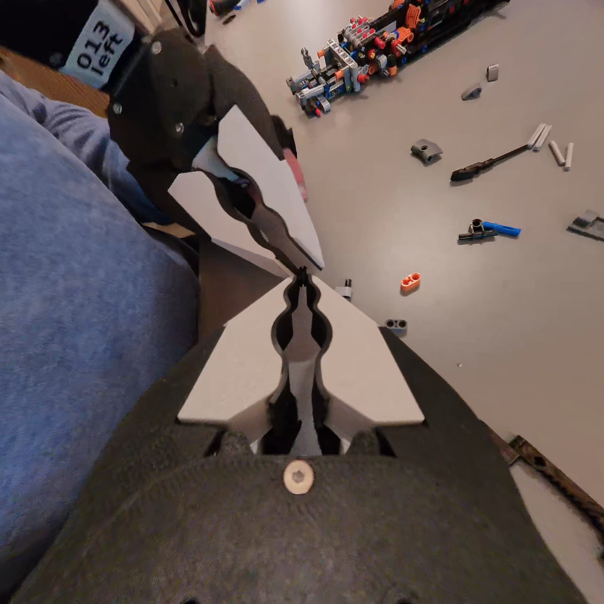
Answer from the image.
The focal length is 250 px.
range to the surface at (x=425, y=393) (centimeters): 7.1
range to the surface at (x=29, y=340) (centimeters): 14.5
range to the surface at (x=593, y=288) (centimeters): 15.6
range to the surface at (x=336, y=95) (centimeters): 31.8
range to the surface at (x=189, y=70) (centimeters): 14.0
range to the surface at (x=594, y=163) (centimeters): 18.3
